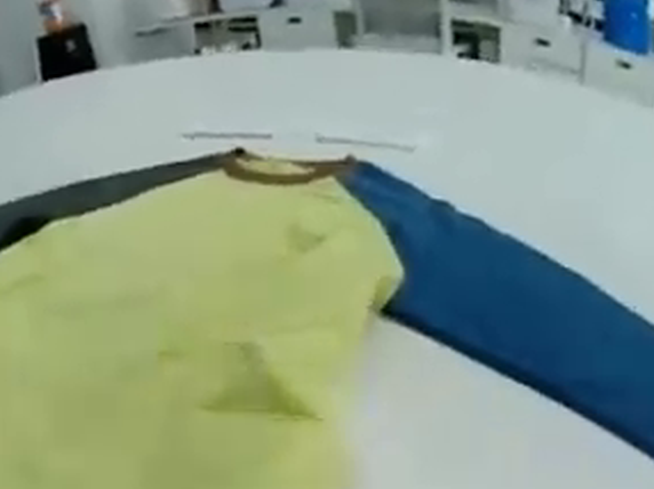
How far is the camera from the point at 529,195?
430 mm

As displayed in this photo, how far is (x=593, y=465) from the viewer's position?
195 mm

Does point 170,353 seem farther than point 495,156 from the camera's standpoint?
No

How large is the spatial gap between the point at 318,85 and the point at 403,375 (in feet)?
2.051

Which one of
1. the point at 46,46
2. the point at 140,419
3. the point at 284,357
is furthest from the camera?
the point at 46,46

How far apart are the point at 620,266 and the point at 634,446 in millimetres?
175

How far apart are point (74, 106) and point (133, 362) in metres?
0.853

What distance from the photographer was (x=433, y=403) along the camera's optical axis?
0.229 m

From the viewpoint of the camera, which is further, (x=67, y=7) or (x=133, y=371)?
(x=67, y=7)

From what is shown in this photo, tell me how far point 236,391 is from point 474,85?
732 mm

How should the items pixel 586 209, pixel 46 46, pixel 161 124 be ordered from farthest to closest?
pixel 46 46, pixel 161 124, pixel 586 209

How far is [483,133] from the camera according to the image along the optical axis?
0.571 metres

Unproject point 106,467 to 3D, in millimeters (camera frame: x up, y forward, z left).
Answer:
(-98, 185, 99)

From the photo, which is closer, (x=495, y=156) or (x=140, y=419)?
(x=140, y=419)

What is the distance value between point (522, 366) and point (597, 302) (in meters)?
0.098

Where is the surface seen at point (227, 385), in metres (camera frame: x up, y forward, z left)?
(-0.066, 0.217, 0.046)

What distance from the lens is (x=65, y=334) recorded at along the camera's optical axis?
0.272m

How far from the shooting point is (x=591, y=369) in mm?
249

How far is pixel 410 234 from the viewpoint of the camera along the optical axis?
1.172ft

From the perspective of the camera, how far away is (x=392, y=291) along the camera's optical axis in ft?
0.974

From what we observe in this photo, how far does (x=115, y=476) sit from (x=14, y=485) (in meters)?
0.060

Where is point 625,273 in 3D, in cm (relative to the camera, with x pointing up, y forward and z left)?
(-0.4, 33.2, -23.6)

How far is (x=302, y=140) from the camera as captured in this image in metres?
0.544
